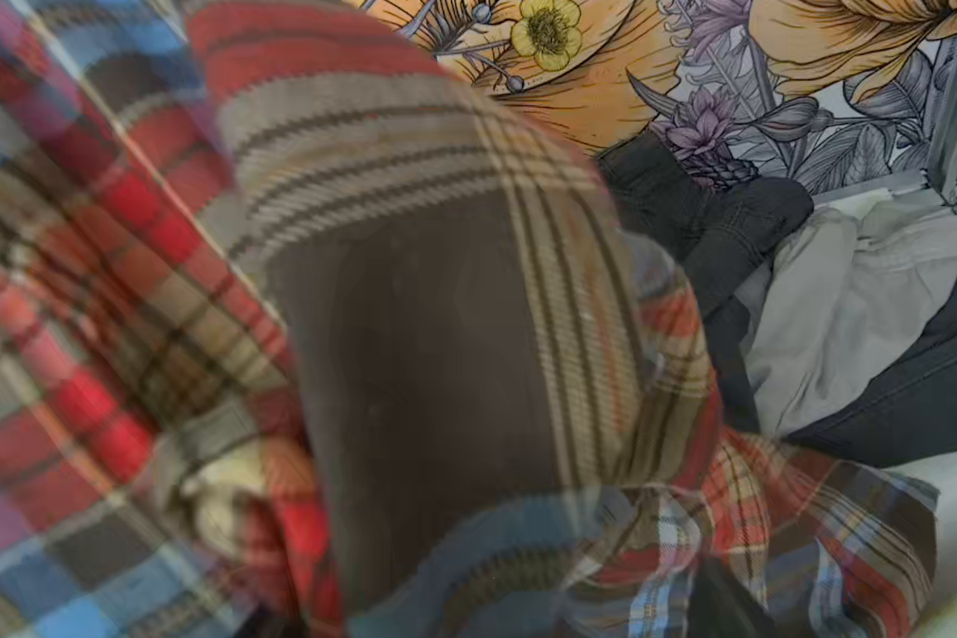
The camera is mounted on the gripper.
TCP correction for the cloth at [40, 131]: 7.0 cm left; 6.7 cm up.
